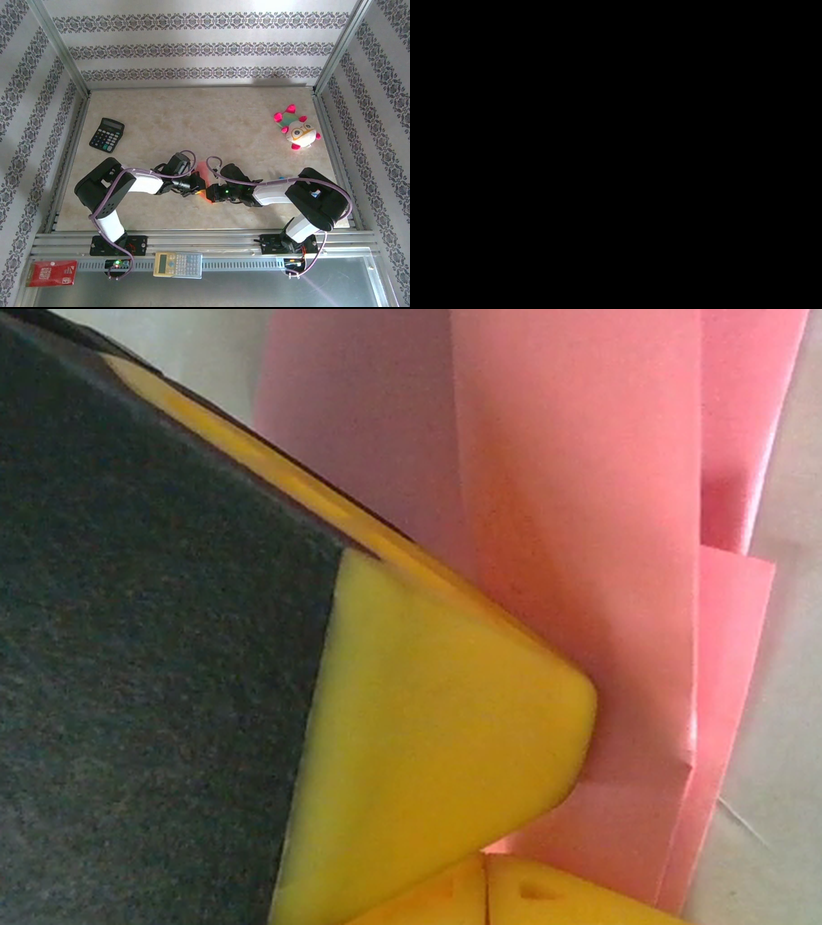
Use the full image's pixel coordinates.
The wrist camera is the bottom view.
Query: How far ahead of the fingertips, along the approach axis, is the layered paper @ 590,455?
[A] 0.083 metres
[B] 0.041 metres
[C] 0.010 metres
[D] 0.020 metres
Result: [D] 0.020 metres
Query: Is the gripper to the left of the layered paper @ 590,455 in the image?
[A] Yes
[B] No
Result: [A] Yes
